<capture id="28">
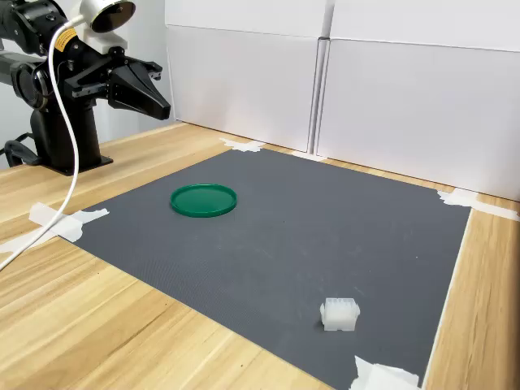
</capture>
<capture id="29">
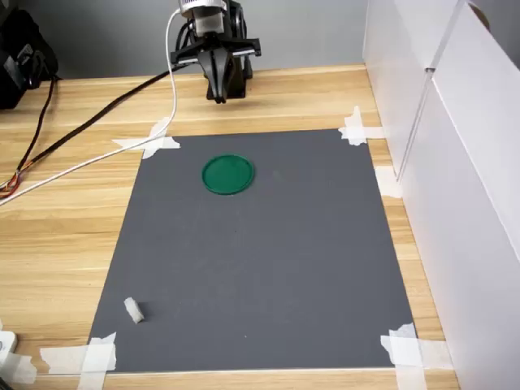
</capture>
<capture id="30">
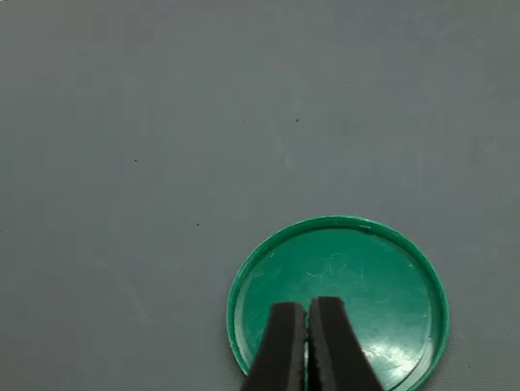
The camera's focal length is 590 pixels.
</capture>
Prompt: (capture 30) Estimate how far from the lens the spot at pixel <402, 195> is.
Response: Around 0.272 m.

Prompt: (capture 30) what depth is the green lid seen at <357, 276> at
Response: Approximately 0.246 m.

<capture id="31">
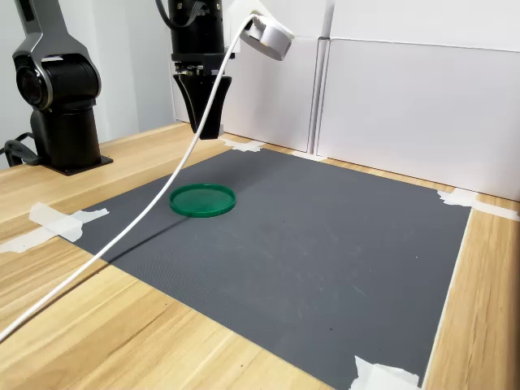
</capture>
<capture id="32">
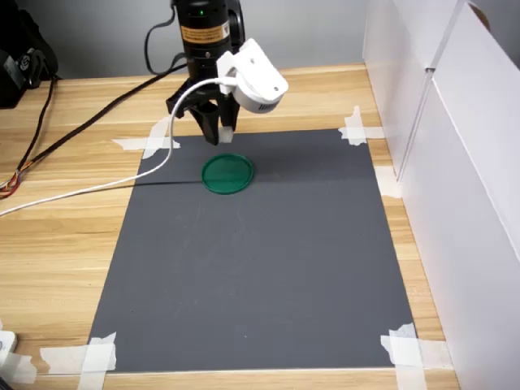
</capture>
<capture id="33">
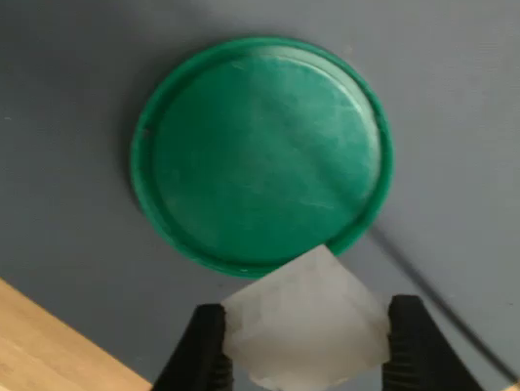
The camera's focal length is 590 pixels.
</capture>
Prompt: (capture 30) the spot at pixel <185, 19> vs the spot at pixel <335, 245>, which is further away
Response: It would be the spot at pixel <185, 19>.

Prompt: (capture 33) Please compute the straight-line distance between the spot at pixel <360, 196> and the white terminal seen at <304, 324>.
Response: That's roughly 0.100 m.

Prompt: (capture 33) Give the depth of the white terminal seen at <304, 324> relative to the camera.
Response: Maybe 0.115 m.

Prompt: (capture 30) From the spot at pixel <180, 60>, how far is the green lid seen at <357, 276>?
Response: 0.185 m or so.

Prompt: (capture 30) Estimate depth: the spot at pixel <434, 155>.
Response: Depth: 0.283 m.

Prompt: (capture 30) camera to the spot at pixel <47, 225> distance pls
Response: Somewhere near 0.297 m.

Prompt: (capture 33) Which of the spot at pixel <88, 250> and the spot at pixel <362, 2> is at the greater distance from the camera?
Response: That would be the spot at pixel <88, 250>.

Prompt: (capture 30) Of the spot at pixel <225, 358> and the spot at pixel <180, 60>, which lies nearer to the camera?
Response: the spot at pixel <225, 358>

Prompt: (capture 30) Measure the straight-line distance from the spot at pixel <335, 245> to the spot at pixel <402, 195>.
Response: Close to 0.042 m.

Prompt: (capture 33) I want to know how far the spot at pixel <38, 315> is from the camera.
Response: Estimated at 0.231 m.

